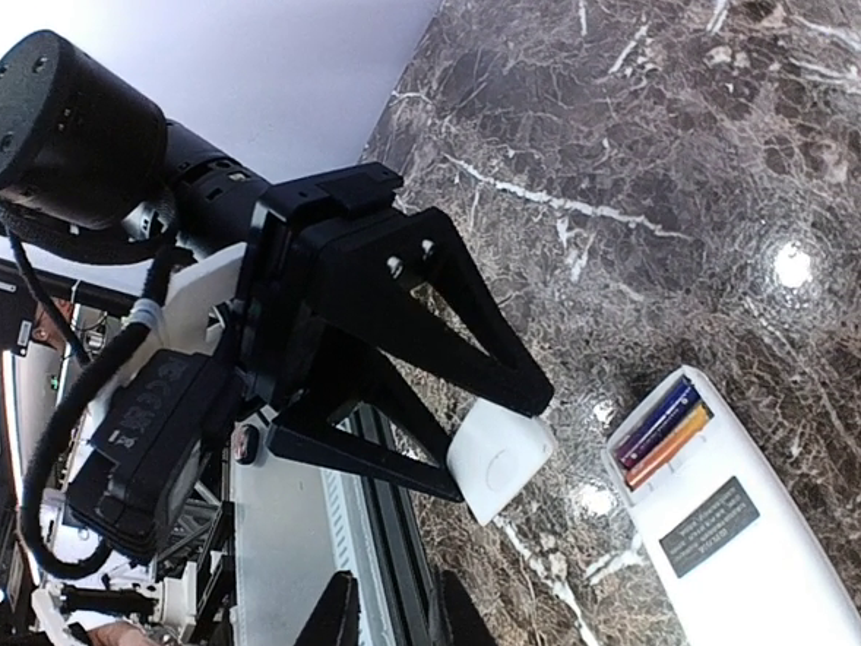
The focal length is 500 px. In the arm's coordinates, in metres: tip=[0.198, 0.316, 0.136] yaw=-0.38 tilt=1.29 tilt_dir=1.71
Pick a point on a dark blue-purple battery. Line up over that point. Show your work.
Dark blue-purple battery: pixel (681, 398)
Going straight down, the gripper lands at: (673, 570)
Gap right in the picture ≈ 0.015 m
Gap up in the picture ≈ 0.061 m
Picture right, in the arm's axes = (cos(yaw), sin(yaw)) = (cos(-0.38), sin(-0.38)) = (0.929, -0.371)
Picture up, in the arm's axes = (-sin(yaw), cos(yaw)) = (0.371, 0.929)
Move = gap right × picture right + gap up × picture up = 0.015 × (0.929, -0.371) + 0.061 × (0.371, 0.929) = (0.037, 0.051) m
Target = tip + move = (0.198, 0.316) + (0.037, 0.051) = (0.235, 0.367) m
Length of the move = √(0.037² + 0.051²) = 0.063 m
Lined up already (within 0.02 m)? 0.063 ≥ 0.02, so no
